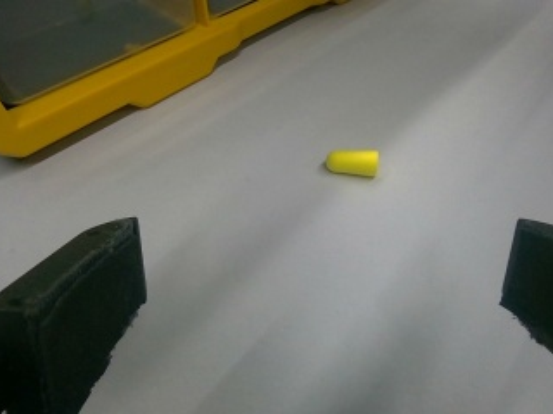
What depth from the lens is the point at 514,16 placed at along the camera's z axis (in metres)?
0.29

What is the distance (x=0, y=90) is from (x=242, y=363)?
16.0 centimetres

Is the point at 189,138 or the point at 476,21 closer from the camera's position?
the point at 189,138

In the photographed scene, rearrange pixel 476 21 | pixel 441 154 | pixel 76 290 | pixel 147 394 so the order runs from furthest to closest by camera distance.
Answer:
pixel 476 21
pixel 441 154
pixel 147 394
pixel 76 290

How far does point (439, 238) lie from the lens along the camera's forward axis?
163mm

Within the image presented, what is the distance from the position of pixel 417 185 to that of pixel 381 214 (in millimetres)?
28

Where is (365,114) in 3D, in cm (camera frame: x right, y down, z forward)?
(5.2, -5.4, 21.8)

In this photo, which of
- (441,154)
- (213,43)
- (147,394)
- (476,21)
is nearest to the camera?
(147,394)

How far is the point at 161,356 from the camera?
0.439 ft

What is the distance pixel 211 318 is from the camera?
14.3 centimetres

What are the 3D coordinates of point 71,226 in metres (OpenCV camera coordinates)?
(-0.091, 0.009, 0.170)

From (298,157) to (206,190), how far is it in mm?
50

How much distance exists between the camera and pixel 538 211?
17.1 cm

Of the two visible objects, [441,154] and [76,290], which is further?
[441,154]

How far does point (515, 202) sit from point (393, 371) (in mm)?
106

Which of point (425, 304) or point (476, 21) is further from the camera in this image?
point (476, 21)

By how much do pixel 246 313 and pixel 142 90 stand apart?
141mm

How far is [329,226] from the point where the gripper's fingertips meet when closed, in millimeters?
56

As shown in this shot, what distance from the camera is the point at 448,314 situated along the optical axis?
5.57 inches

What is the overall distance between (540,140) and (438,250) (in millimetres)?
105

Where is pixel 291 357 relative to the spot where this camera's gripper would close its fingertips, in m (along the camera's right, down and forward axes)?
(-0.009, 0.046, 0.020)

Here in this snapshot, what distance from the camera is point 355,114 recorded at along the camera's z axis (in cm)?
21.8

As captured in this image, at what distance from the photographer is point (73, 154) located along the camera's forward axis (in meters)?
0.20

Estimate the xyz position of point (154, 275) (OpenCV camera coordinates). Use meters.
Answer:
(-0.049, 0.028, 0.154)

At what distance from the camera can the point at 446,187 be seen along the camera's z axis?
0.597 ft

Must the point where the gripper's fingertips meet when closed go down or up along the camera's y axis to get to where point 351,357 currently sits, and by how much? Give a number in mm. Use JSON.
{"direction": "down", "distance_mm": 46}

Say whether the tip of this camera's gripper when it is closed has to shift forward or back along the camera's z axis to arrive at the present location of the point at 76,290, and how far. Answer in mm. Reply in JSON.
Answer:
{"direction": "back", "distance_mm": 46}
